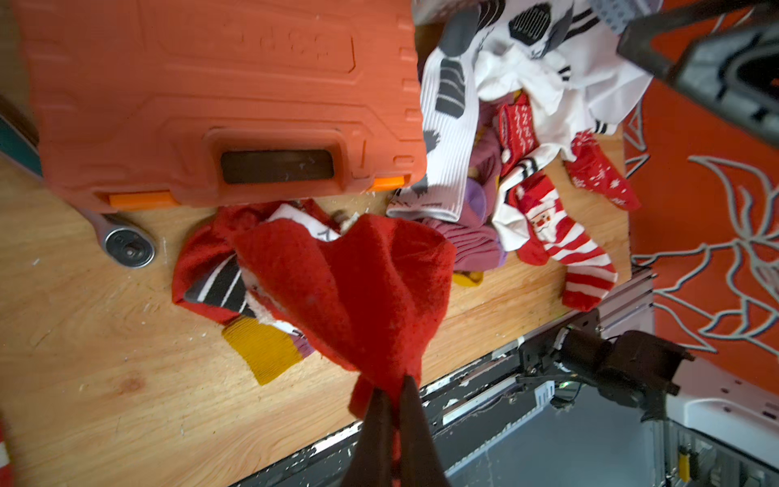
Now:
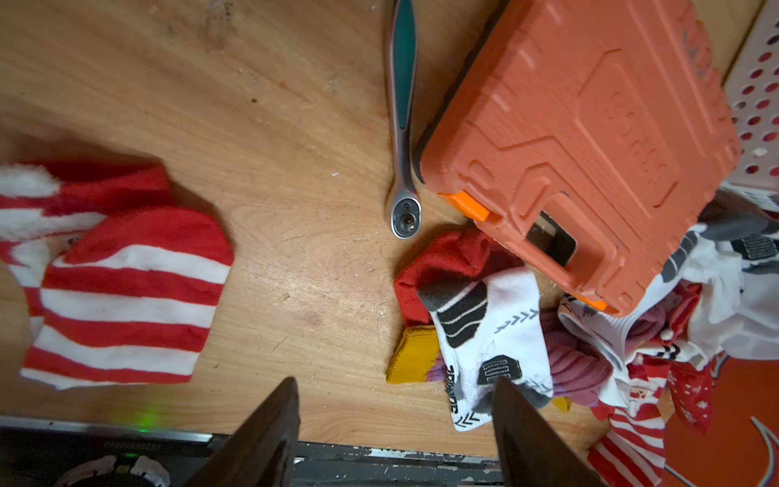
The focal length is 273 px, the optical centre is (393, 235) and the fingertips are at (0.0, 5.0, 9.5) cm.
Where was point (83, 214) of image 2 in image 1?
out of view
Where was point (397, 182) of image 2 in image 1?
[100, 227]
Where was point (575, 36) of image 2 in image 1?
[86, 8]
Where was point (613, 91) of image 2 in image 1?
[184, 18]
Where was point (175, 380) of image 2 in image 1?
out of view
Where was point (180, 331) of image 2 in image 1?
out of view
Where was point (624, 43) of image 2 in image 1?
out of view
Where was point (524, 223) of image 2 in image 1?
[199, 177]
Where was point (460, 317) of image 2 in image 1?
[229, 291]
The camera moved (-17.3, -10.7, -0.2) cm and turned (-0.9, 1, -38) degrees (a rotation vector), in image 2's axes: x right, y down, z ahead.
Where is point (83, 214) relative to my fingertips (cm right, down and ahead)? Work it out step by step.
Match in image 1: out of view, so can't triangulate
Estimated depth ~ 14.9 cm
Right of the camera = (x - centre x) * depth / focal length = (83 - 393) * 14.9 / 273 = -16.9 cm
Down from the camera = (y - centre y) * depth / focal length = (214 - 235) * 14.9 / 273 = -1.1 cm
From the fingertips = (right, down, depth) - fingertips = (-16.9, -1.1, 14.9) - (0.0, 5.0, 9.5) = (-16.9, -6.1, 5.4) cm
Would closing now pinch that exact spot? no
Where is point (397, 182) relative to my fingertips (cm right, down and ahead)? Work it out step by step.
Match in image 1: (100, 227)
Lens distortion: small
Without the rotation = (100, 227) rotated by (0.9, -1, 38) degrees = (159, 38)
Shift in x = 159 - 397 = -238 px
Pixels from centre = 159 - 393 = -234 px
Depth = (focal length * move right - pixels from centre * move ahead) / shift = (273 * (-17.3) - (-234) * (-0.2)) / (-238) = (-4722.9 - 46.8) / (-238) = -4769.7 / (-238) = 20.0 cm
Right of the camera ~ 0.3 cm
Down from the camera ~ -3.6 cm
From the fingertips = (right, down, depth) - fingertips = (0.3, -3.6, 20.0) - (0.0, 5.0, 9.5) = (0.3, -8.6, 10.5) cm
Would closing now pinch that exact spot? no
